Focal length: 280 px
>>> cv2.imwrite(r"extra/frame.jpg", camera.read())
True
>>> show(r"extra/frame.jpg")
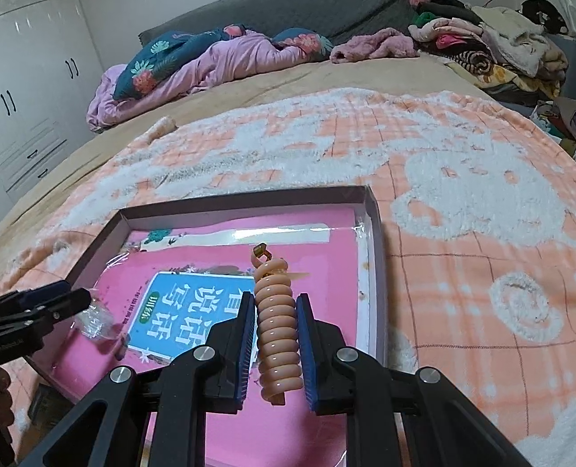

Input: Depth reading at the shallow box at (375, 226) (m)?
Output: 0.204 meters.
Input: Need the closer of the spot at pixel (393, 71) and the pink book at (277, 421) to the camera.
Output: The pink book at (277, 421).
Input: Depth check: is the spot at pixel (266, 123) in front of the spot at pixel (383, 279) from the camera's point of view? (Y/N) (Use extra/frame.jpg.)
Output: N.
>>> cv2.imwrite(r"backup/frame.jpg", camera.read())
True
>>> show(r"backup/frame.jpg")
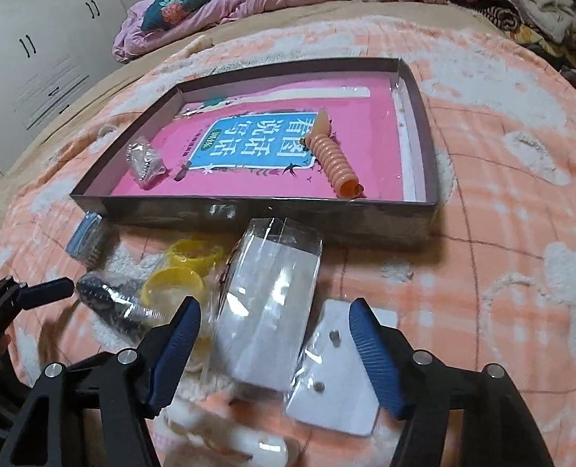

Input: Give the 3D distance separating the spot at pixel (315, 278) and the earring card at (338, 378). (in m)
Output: 0.050 meters.
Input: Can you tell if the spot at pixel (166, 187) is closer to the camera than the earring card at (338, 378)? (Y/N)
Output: N.
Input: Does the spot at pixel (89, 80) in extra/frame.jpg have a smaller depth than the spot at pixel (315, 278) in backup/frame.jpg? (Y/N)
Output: N.
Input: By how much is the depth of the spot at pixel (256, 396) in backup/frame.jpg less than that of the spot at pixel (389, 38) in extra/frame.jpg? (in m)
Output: 0.933 meters.
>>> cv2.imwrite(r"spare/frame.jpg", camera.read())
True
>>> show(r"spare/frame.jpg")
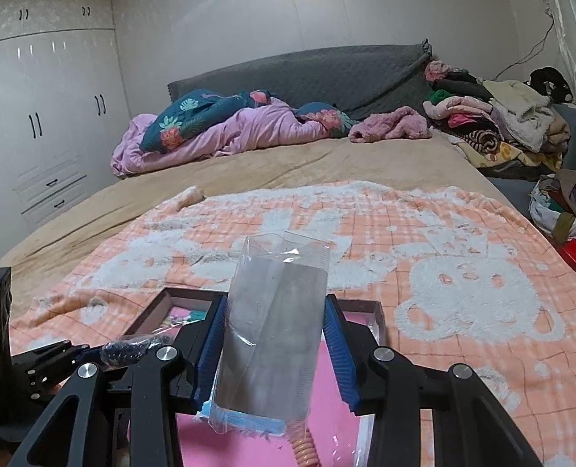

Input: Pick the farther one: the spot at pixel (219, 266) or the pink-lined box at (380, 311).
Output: The spot at pixel (219, 266).
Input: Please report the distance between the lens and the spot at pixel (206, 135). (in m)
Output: 1.420 meters.
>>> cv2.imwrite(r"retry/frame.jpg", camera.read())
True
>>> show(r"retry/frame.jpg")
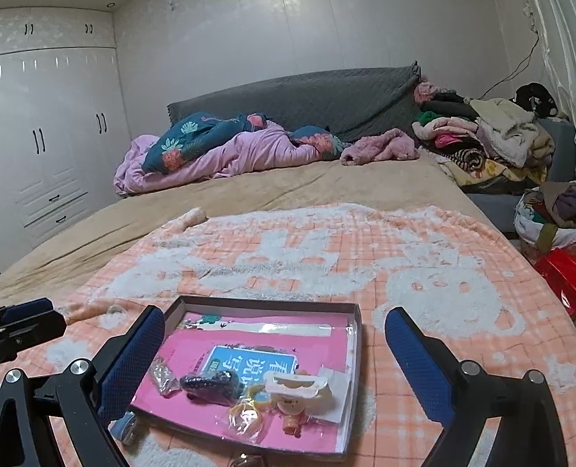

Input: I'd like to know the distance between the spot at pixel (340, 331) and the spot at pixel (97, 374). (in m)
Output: 0.358 meters.
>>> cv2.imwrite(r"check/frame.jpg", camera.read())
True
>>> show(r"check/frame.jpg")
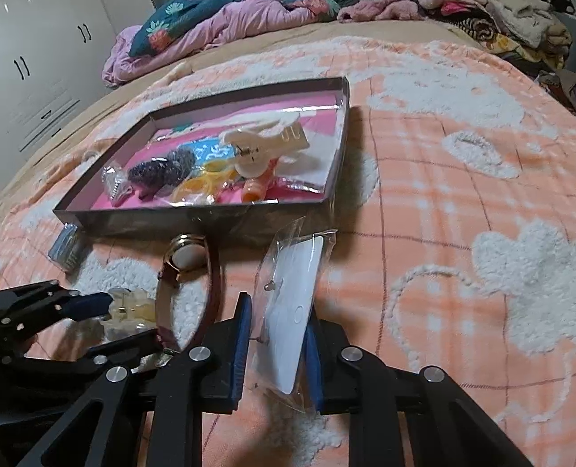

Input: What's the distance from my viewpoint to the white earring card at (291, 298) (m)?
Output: 0.115 meters.
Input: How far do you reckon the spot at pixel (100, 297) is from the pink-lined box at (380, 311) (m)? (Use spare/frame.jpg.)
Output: 0.449 meters.
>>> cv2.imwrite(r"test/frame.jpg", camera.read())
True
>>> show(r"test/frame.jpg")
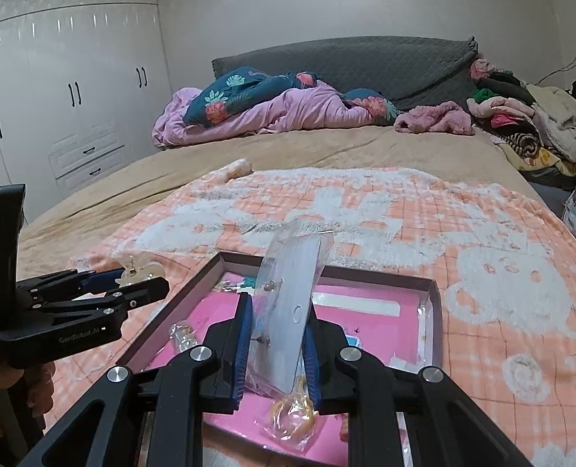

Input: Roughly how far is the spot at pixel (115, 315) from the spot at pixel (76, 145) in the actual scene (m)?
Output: 2.408 meters.
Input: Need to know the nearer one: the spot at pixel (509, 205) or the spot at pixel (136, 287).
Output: The spot at pixel (136, 287).
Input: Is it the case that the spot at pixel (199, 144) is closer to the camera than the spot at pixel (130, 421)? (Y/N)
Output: N.
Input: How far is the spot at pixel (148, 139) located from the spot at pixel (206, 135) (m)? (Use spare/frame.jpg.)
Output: 0.361 meters.
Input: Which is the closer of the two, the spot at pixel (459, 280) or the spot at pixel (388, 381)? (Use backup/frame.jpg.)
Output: The spot at pixel (388, 381).
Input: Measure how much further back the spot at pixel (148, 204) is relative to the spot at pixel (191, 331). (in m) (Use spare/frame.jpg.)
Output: 0.832 meters.
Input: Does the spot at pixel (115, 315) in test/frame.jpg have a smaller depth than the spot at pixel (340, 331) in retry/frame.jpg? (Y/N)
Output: Y.
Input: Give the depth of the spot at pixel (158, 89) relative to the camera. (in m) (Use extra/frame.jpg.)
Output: 1.211 meters.
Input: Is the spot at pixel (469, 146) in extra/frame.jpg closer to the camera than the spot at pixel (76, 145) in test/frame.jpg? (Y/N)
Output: Y.
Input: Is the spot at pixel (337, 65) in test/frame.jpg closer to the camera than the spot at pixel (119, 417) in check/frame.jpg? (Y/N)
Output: N.
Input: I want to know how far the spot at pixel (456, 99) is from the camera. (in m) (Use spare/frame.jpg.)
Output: 1.165 meters.
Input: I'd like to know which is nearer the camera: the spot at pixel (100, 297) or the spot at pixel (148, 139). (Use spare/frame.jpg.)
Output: The spot at pixel (100, 297).
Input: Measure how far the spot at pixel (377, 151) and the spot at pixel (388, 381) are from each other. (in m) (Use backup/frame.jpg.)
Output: 0.172 meters.
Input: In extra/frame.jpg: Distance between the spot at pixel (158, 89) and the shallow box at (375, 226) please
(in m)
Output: 1.485 meters.
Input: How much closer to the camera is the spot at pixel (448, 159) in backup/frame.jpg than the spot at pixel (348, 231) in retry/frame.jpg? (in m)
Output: 0.505 meters.
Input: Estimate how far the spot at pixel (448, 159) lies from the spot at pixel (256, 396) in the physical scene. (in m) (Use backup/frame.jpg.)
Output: 0.204 meters.
